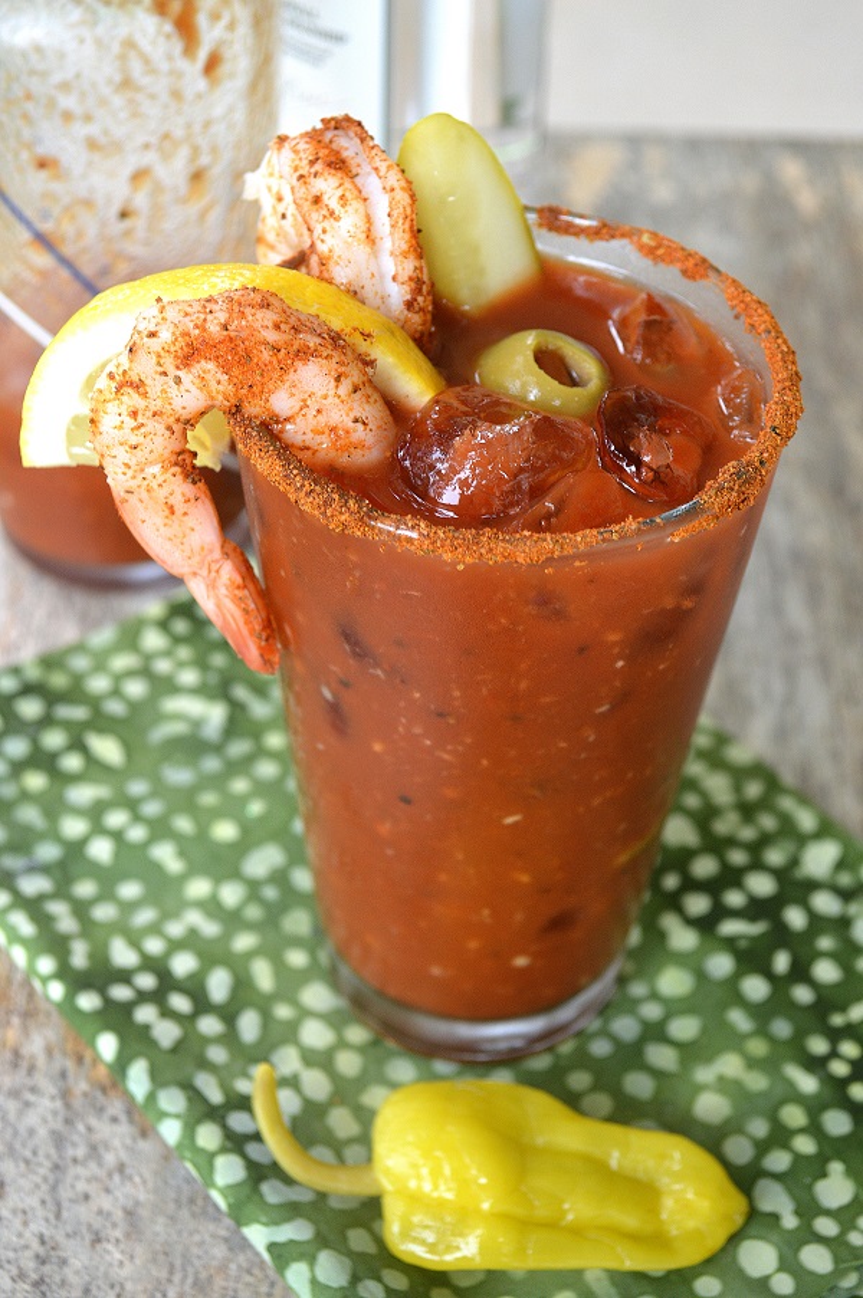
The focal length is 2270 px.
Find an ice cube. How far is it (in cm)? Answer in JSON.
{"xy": [488, 453], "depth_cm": 34.9}
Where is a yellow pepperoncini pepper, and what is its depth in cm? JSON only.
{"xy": [519, 1180], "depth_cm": 39.4}
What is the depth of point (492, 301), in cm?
39.5
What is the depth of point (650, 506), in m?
0.358
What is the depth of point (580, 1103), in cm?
42.3
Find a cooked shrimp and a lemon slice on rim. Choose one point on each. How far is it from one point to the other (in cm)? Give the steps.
Cooked shrimp: at (246, 388), depth ≈ 35.2 cm
Lemon slice on rim: at (115, 328), depth ≈ 36.4 cm
Offset across the image ≈ 2.5 cm
Depth offset = 36.4 - 35.2 = 1.2 cm
Straight-line distance = sqrt(offset across the image^2 + depth offset^2) = sqrt(2.5^2 + 1.2^2) = 2.8 cm
